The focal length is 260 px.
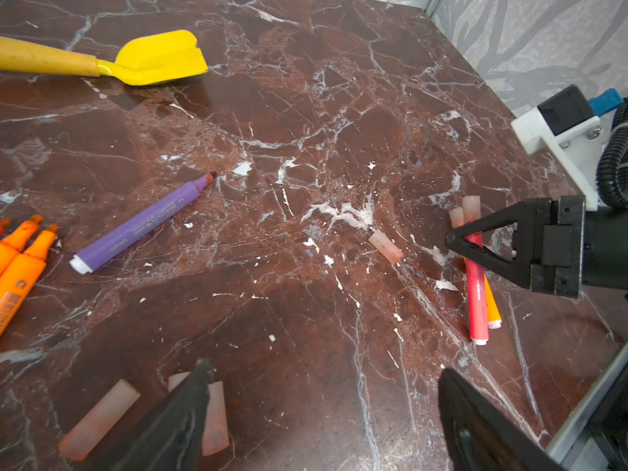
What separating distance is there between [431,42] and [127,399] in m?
0.726

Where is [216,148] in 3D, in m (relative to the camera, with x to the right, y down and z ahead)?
(-0.100, -0.084, 0.278)

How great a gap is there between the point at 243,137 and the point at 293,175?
0.222 feet

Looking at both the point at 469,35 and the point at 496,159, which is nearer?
the point at 496,159

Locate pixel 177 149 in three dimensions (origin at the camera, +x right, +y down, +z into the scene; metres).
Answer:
(-0.134, -0.079, 0.264)

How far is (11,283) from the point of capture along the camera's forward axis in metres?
0.172

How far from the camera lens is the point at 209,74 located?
1.063 feet

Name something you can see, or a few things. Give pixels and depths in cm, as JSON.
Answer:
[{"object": "uncapped purple pen", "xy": [143, 223], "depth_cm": 21.1}]

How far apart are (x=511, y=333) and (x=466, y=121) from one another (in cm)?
33.7

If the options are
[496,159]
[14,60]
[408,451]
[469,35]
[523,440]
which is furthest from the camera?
[469,35]

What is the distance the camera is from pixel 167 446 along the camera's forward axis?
7.4 centimetres

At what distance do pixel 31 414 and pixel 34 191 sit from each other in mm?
149

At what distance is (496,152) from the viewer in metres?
0.431

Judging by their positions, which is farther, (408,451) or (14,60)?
(14,60)

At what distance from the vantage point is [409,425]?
0.208 metres

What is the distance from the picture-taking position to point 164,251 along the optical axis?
0.714ft

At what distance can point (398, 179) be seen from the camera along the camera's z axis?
33.3 centimetres

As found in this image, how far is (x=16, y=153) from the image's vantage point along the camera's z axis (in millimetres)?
221
